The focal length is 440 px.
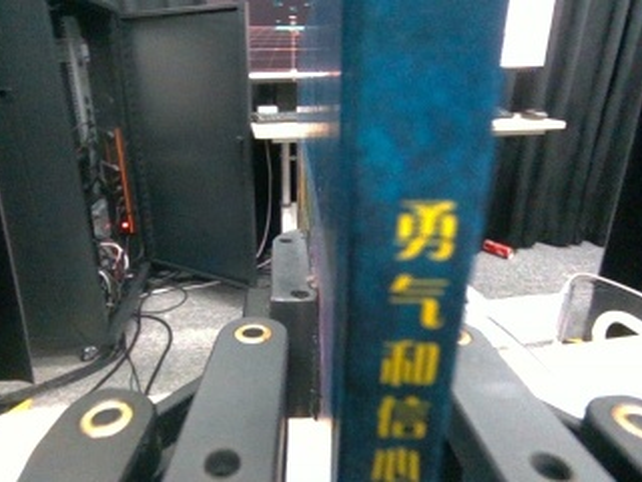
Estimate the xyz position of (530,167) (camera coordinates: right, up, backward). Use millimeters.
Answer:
(1039, 366, -2262)

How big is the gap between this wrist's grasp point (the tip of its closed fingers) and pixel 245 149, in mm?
1420

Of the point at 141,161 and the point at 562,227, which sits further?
the point at 562,227

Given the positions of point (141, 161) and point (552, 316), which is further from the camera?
point (141, 161)

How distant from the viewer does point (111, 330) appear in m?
1.45

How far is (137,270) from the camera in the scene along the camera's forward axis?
179.5 cm

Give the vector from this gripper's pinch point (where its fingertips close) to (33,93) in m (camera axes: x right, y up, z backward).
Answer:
(-0.766, 0.401, -0.979)

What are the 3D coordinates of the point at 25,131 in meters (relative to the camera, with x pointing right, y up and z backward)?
(-0.808, 0.299, -1.120)

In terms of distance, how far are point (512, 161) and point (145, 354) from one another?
192.7 cm

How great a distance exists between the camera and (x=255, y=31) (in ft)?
4.95

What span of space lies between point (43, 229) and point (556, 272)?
2.15 m

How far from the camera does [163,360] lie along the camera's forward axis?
147.2 centimetres

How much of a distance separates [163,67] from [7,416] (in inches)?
56.17

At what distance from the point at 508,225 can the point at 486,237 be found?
12.4 centimetres

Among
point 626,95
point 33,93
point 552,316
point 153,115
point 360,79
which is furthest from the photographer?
point 626,95

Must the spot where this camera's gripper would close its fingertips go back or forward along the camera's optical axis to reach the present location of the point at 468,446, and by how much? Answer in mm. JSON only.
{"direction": "back", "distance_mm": 56}

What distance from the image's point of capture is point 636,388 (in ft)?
0.91

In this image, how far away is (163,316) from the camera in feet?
5.64

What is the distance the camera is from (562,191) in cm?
239.4

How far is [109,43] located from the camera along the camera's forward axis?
156.4cm

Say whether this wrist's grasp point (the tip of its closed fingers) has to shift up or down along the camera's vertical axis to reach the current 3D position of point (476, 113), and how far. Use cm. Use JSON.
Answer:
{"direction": "up", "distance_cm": 2.0}

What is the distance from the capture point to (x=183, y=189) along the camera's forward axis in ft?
5.54

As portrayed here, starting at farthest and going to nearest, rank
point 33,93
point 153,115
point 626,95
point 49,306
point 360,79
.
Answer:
1. point 626,95
2. point 153,115
3. point 49,306
4. point 33,93
5. point 360,79

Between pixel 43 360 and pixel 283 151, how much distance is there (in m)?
1.12

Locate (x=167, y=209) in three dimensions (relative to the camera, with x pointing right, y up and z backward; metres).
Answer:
(-0.643, 0.130, -1.775)

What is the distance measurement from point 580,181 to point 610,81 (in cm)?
48.4

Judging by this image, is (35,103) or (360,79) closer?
(360,79)
